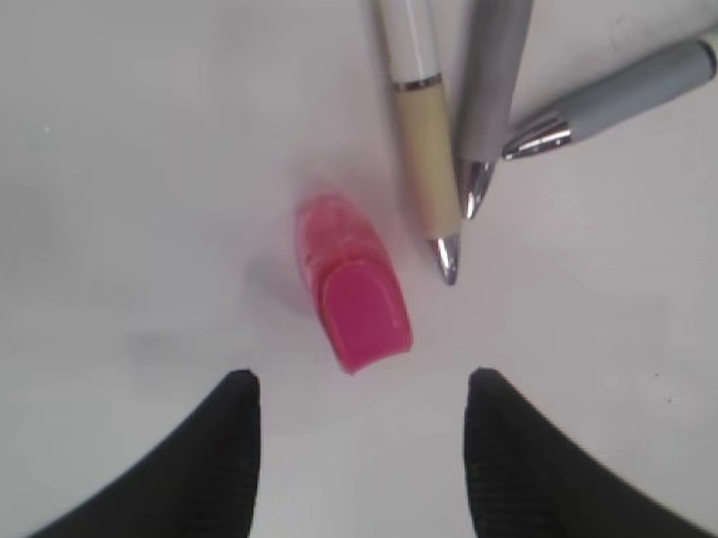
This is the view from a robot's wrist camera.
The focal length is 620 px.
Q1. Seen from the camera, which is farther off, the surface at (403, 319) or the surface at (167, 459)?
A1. the surface at (403, 319)

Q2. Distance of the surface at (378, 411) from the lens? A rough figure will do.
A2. 186 mm

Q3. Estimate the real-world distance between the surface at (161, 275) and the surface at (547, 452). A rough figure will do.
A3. 104 mm

